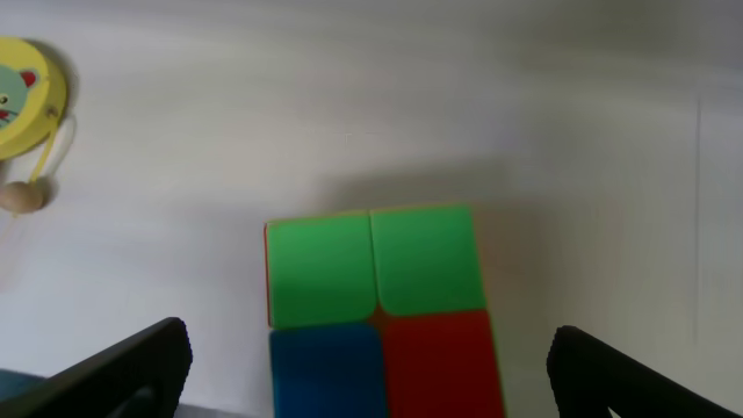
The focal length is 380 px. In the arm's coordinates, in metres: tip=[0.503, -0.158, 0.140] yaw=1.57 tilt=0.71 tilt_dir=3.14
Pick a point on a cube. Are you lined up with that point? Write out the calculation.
Cube: at (382, 276)
Going straight down, the gripper lands at: (370, 329)
Gap right in the image ~ 0.003 m
Gap up in the image ~ 0.013 m
Image right, in the arm's axes = (cos(yaw), sin(yaw)) = (cos(1.57), sin(1.57)) = (0.001, 1.000)
Image up, in the arm's axes = (-sin(yaw), cos(yaw)) = (-1.000, 0.001)
Move = gap right * image right + gap up * image up = 0.003 * (0.001, 1.000) + 0.013 * (-1.000, 0.001) = (-0.013, 0.003) m
Goal = tip + move = (0.503, -0.158) + (-0.013, 0.003) = (0.490, -0.155) m
Length of the move = sqrt((-0.013)**2 + 0.003**2) = 0.013 m
Lined up (within 0.02 m)? 0.013 < 0.02, so yes
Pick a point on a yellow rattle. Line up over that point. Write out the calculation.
Yellow rattle: at (27, 105)
Going straight down, the gripper lands at: (370, 329)
Gap right in the image ~ -0.138 m
Gap up in the image ~ 0.078 m
Image right, in the arm's axes = (cos(yaw), sin(yaw)) = (cos(1.57), sin(1.57)) = (0.001, 1.000)
Image up, in the arm's axes = (-sin(yaw), cos(yaw)) = (-1.000, 0.001)
Move = gap right * image right + gap up * image up = -0.138 * (0.001, 1.000) + 0.078 * (-1.000, 0.001) = (-0.078, -0.138) m
Goal = tip + move = (0.503, -0.158) + (-0.078, -0.138) = (0.425, -0.296) m
Length of the move = sqrt((-0.078)**2 + (-0.138)**2) = 0.159 m
Lined up to begin with (within 0.02 m)? 0.159 >= 0.02, so no
